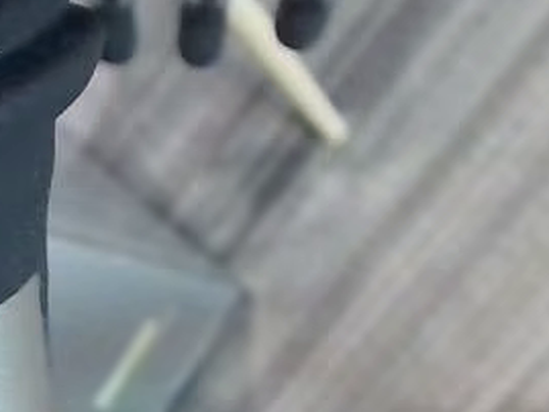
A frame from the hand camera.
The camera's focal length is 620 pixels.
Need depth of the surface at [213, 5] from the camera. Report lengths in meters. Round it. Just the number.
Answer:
0.17
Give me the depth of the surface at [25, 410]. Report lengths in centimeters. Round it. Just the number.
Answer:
8
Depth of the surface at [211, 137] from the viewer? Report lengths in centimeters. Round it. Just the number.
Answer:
72
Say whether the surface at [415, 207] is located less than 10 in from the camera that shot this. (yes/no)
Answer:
No.
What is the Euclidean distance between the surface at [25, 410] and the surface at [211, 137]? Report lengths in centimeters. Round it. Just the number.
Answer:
65
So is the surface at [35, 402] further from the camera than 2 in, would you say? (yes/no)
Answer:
Yes.
